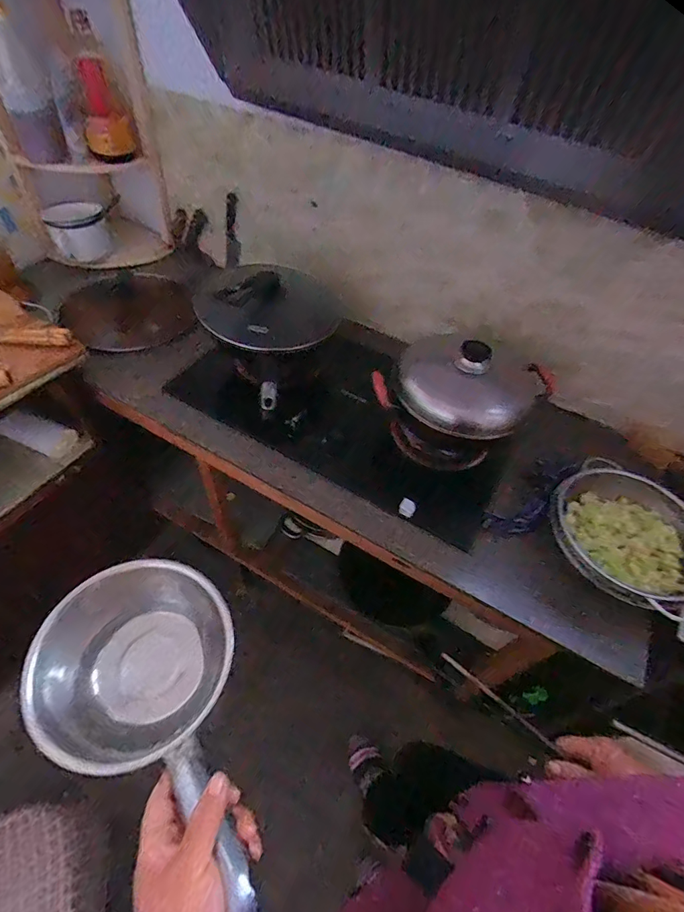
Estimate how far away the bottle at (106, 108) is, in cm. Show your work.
Opposite edges: (94, 53), (116, 163)
Actual size ≈ 24.2 cm
Size in the image = √((116 − 94)² + (163 − 53)²) = 112 px
Focal length ≈ 430 px
Distance = focal length × actual size ÷ size in the image = 430 × 24.2 ÷ 112 = 92.9 cm
